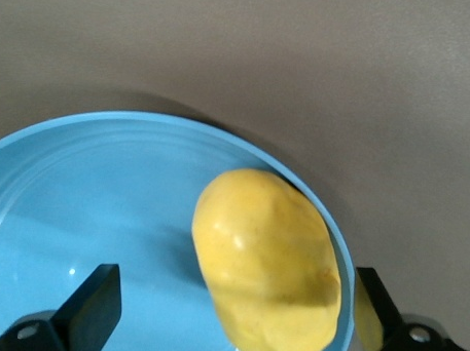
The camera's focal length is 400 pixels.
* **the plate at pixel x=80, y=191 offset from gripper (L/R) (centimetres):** 7.6 to the left
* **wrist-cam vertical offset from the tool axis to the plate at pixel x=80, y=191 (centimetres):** 2.9 up
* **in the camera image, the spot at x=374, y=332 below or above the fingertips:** below
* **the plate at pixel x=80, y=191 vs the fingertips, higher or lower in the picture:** higher
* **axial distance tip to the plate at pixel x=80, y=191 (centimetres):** 2.5
